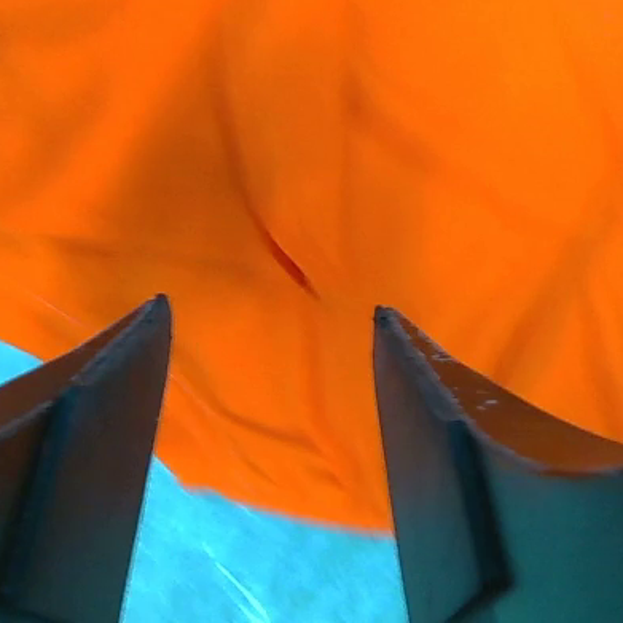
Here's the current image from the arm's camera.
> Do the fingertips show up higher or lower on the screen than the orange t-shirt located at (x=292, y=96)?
lower
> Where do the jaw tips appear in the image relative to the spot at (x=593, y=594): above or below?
above
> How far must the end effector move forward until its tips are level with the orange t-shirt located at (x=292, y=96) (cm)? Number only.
10.9
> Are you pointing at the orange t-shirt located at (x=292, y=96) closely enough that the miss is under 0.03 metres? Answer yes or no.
yes
